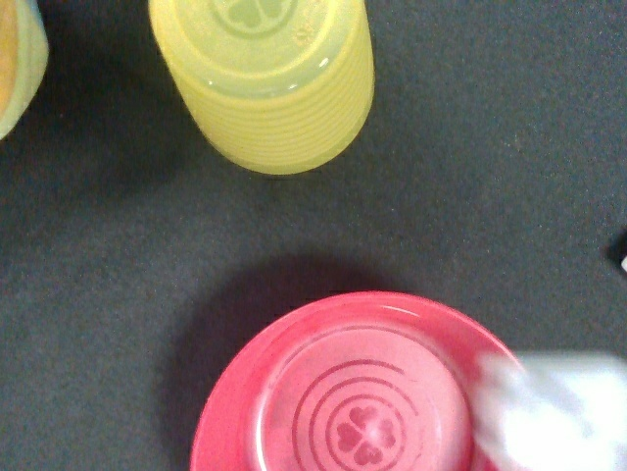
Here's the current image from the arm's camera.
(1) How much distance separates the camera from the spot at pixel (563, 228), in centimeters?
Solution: 23.4 cm
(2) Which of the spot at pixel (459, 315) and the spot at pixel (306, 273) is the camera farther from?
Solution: The spot at pixel (306, 273)
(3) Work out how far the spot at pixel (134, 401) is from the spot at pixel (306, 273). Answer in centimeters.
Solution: 8.4 cm
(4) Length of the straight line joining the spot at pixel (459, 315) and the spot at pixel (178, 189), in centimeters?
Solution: 11.9 cm
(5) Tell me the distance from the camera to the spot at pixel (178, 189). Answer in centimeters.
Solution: 23.7 cm
